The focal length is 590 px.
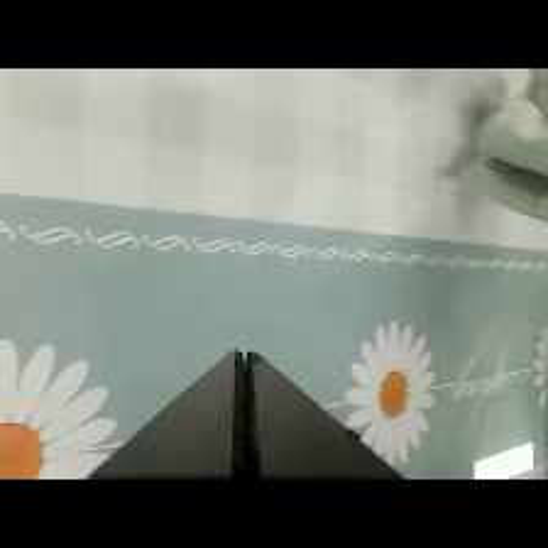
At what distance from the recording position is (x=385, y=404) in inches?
18.65

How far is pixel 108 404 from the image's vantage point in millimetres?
320

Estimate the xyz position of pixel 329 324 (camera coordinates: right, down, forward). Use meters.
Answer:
(0.054, 0.030, 0.430)

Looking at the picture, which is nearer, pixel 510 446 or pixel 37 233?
pixel 37 233

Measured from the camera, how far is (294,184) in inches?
15.88

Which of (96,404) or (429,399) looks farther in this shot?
(429,399)

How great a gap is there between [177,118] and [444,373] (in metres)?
0.33

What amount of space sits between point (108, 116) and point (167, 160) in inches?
1.63

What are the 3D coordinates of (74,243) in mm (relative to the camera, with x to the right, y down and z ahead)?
(-94, -21, 306)

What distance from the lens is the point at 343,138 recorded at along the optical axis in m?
0.43

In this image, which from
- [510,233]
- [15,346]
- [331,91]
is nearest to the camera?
[15,346]

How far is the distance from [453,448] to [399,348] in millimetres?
129

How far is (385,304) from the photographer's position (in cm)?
47.0

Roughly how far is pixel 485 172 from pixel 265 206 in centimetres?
22.8

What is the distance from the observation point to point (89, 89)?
0.31 meters

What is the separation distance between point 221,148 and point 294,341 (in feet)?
0.46

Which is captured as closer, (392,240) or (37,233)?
(37,233)

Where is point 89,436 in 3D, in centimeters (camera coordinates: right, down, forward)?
(-8.9, 8.2, 31.3)

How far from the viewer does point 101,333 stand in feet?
1.04

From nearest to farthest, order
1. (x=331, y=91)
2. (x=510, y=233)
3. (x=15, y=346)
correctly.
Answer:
(x=15, y=346)
(x=331, y=91)
(x=510, y=233)

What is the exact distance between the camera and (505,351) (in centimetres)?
59.6

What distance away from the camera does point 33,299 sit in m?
0.29

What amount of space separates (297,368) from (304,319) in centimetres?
3.5
